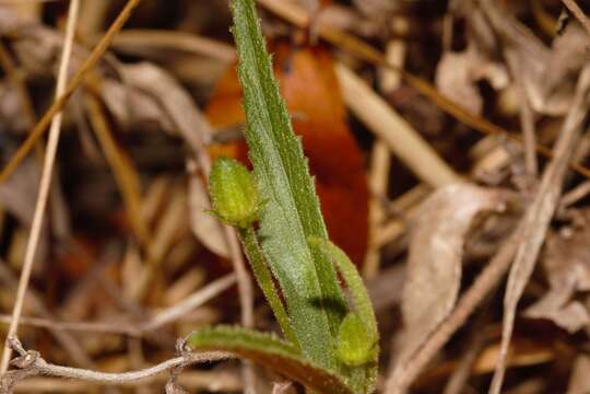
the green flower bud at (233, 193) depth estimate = 0.10 metres.
